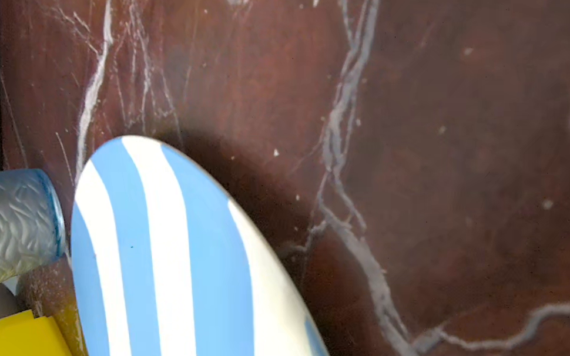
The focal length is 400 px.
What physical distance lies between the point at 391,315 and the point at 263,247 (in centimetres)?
3.6

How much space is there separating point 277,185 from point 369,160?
3.2 cm

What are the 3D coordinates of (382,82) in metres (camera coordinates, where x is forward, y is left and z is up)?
(0.092, -0.021, 0.020)

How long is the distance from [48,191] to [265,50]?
0.712 feet

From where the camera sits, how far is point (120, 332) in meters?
0.208

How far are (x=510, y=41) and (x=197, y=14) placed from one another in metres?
0.092

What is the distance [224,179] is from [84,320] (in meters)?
0.167

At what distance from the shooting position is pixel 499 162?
0.079 meters

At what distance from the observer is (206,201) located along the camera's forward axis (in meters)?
0.128

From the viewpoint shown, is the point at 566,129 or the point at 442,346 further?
the point at 442,346

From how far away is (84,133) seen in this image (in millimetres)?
210

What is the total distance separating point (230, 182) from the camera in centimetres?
13.3

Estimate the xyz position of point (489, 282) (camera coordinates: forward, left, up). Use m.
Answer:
(0.084, -0.041, -0.020)

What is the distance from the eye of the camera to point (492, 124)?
7.9 centimetres

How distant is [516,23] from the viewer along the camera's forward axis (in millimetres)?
74

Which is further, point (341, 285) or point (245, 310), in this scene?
point (245, 310)

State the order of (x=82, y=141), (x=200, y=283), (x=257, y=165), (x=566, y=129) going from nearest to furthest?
(x=566, y=129) → (x=257, y=165) → (x=200, y=283) → (x=82, y=141)

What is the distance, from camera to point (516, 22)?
0.244 feet

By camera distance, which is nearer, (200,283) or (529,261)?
(529,261)

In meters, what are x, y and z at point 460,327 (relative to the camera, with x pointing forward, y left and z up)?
(0.089, -0.038, -0.031)

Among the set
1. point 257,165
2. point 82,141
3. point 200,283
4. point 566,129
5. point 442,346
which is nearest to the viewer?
point 566,129

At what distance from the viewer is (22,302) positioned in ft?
1.340

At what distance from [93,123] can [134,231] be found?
2.46 inches
